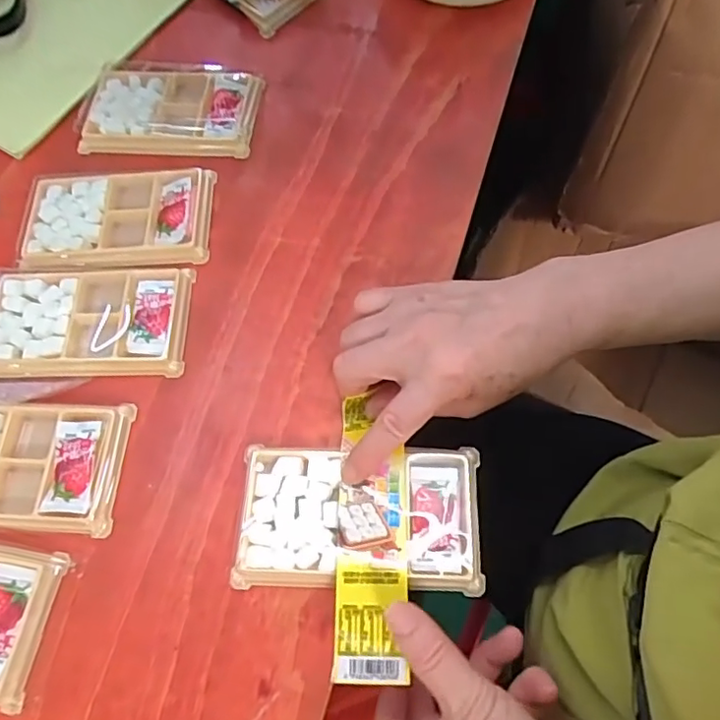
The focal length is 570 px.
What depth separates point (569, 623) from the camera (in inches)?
12.52

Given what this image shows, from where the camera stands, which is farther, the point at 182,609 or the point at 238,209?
the point at 238,209

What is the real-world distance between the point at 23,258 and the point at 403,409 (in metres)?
0.299

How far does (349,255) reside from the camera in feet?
1.301

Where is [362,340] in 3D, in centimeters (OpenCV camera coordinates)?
(0.1, -1.1, 32.2)

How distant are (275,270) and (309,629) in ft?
0.746

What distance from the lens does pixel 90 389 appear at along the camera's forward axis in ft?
1.214

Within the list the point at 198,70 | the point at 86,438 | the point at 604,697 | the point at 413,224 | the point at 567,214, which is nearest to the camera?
the point at 604,697

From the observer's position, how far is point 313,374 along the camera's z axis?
0.366 m

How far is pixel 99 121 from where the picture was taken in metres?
0.445

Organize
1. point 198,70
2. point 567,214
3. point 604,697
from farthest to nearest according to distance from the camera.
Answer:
point 567,214 > point 198,70 > point 604,697

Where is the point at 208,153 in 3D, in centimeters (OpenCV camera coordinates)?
(-11.8, -15.9, 43.8)

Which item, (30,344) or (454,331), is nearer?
(454,331)

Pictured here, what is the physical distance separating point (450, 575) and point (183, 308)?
0.241 metres

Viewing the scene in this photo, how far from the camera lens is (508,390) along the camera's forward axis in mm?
314

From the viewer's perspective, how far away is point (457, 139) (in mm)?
432

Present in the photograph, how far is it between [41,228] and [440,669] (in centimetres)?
38.8

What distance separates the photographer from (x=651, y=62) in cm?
55.9

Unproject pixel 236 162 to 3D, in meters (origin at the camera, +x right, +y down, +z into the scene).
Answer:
(-0.095, -0.152, 0.436)

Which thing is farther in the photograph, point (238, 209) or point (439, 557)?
point (238, 209)

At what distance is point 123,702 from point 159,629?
0.038 m

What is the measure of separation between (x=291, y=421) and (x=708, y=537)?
0.750 ft

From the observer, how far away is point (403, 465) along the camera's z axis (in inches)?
12.93
